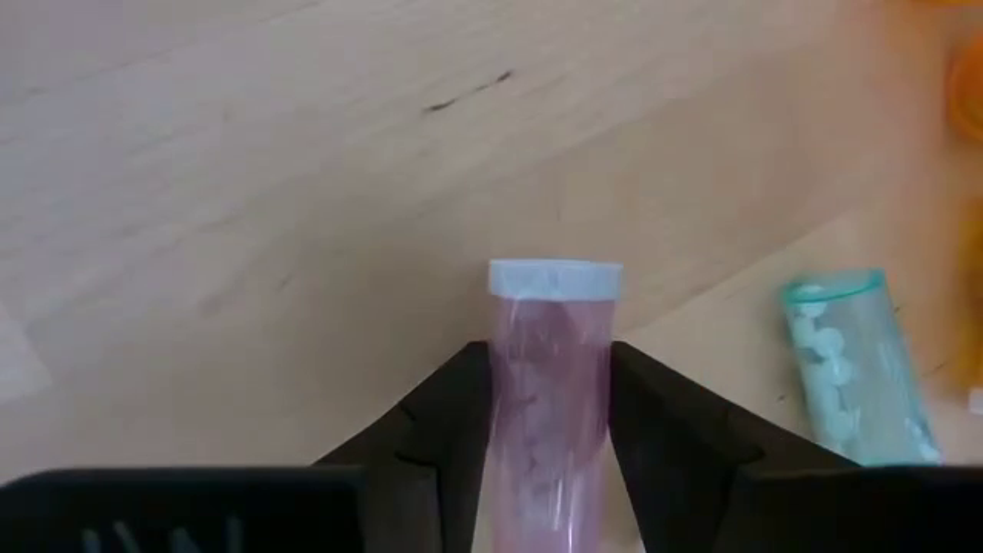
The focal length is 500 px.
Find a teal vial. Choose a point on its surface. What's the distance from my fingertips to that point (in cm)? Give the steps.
Where the fingertips would meet: at (542, 370), depth: about 11.0 cm
Teal vial: at (843, 377), depth: about 12.6 cm
Forward = object depth - fingertip depth = 12.6 - 11.0 = 1.6 cm
Right of the fingertips: about 7.9 cm
Down from the fingertips: about 0.5 cm
Distance = sqrt(forward^2 + right^2 + down^2) = sqrt(1.6^2 + 7.9^2 + 0.5^2) = 8.1 cm
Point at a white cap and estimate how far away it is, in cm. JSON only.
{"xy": [555, 277], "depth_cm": 9.8}
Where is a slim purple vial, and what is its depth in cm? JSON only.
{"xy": [549, 423], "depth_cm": 9.9}
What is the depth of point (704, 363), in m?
0.127
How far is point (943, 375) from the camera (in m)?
0.151
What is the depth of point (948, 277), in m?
0.148
